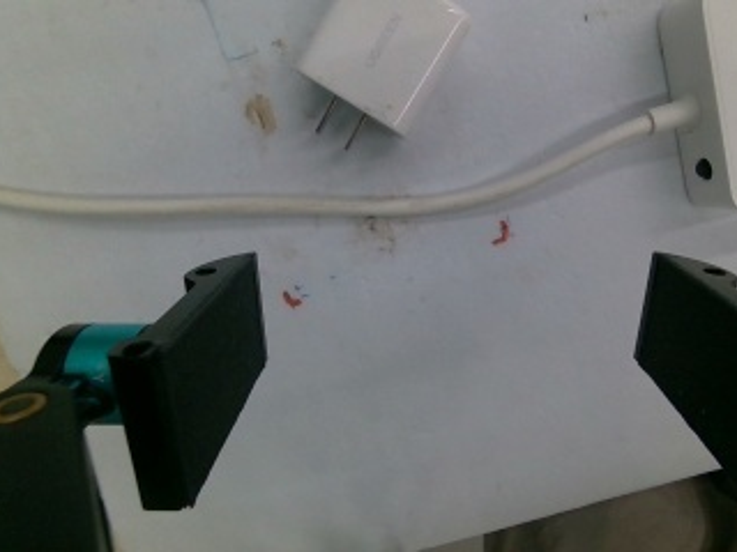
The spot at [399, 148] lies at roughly 209 millimeters from the camera.
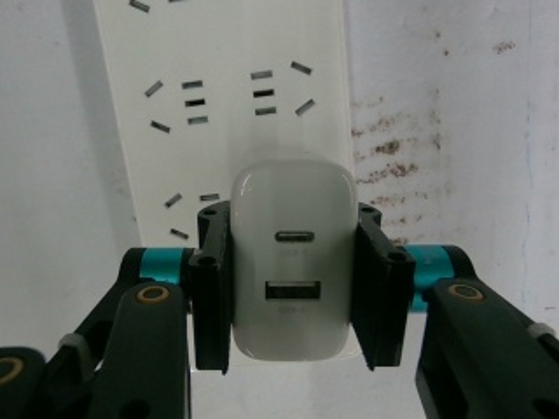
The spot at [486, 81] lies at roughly 167 millimeters from the camera.
